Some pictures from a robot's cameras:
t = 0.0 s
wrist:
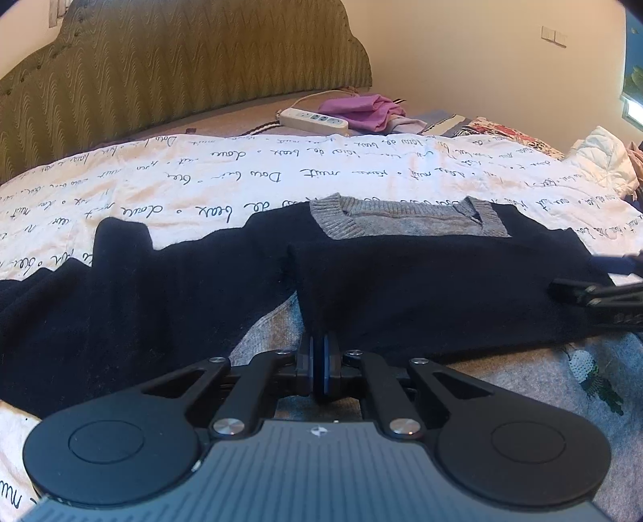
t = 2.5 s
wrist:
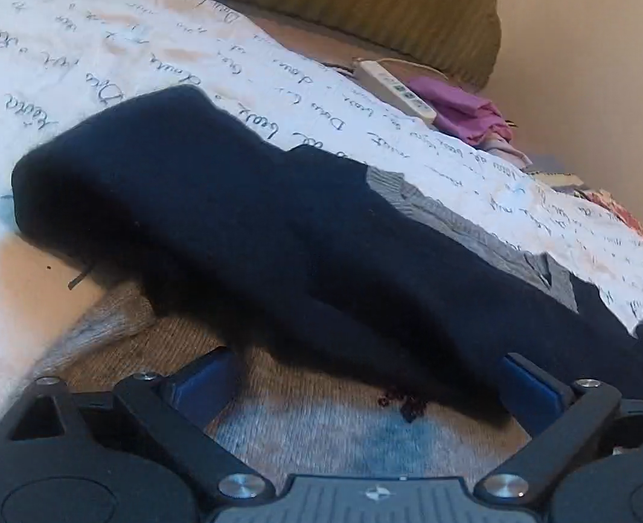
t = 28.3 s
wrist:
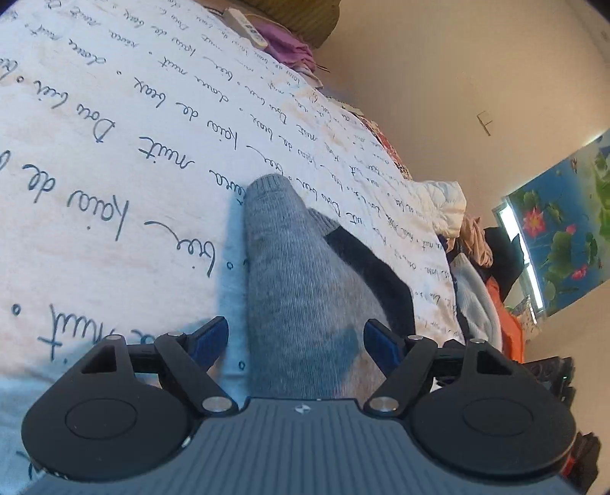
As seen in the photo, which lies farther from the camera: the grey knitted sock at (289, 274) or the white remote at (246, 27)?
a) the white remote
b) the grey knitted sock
a)
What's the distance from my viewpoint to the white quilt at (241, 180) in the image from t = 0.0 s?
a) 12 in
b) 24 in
a)
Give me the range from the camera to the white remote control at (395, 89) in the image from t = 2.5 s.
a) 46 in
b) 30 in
b)
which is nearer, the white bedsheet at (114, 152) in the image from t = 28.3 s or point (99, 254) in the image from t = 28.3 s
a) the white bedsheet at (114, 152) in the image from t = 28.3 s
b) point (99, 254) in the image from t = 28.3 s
b)
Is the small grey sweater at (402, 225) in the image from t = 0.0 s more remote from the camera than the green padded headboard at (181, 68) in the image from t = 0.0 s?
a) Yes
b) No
b)
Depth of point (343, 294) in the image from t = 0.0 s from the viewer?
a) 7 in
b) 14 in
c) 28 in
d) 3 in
a)
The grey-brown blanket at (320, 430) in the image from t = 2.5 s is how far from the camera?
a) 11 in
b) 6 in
b)
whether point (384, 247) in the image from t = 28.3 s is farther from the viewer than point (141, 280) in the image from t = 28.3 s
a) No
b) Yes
b)
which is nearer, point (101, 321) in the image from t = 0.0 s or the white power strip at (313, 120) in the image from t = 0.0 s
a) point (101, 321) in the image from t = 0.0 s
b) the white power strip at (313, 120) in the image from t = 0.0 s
a)
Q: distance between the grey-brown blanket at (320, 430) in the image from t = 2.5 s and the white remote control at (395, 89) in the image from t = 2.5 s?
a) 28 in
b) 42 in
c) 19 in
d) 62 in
a)
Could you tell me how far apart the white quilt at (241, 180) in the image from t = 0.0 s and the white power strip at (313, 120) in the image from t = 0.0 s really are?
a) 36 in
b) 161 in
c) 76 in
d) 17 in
d)
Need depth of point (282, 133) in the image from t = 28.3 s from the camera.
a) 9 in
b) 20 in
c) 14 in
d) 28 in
c)
